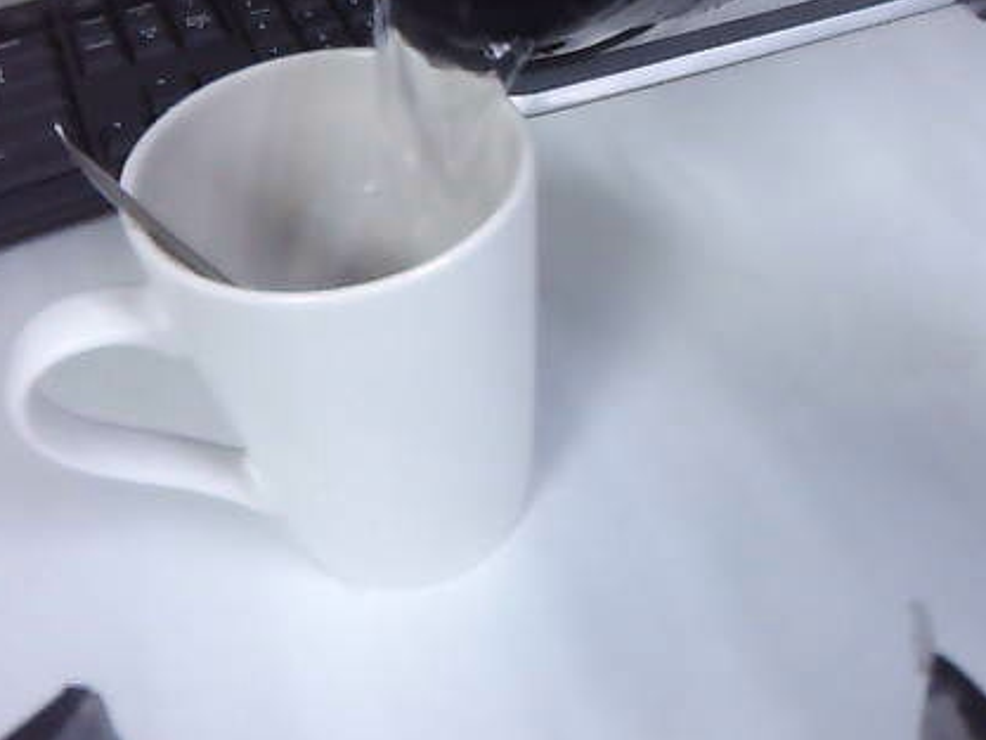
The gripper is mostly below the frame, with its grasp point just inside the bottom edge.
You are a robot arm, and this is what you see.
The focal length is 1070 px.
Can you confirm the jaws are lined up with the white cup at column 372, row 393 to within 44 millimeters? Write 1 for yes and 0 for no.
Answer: 0
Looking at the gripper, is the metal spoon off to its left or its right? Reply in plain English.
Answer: Measured against the claw, the metal spoon lies left.
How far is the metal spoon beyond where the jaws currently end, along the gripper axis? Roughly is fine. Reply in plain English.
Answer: Along where the gripper points, the separation between its tips and the metal spoon is 137 millimeters.
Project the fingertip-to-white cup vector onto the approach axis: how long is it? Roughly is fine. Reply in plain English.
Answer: Along the tool axis, the white cup sits beyond the tool tip by 118 millimeters.
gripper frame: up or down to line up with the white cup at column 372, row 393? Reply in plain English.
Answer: In gripper coordinates, the vertical direction toward the white cup at column 372, row 393 is down.
